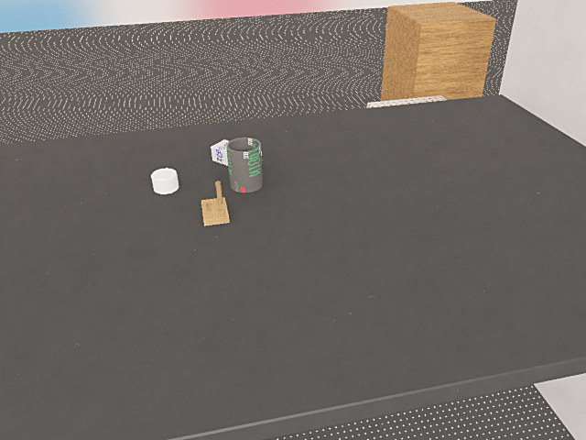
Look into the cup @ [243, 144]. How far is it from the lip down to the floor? ~71 millimeters.
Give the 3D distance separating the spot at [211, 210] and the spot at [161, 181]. ~116 millimeters.
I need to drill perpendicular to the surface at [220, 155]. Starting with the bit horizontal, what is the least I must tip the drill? ~1°.
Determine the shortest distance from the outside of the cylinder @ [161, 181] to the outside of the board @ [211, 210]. ~73 millimeters.
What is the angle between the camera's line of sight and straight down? ~57°.
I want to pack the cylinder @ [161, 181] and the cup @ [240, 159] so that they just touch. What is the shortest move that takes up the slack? ~92 millimeters.
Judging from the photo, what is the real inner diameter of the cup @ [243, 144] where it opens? ~52 millimeters.
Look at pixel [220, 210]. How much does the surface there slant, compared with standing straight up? ~90°.
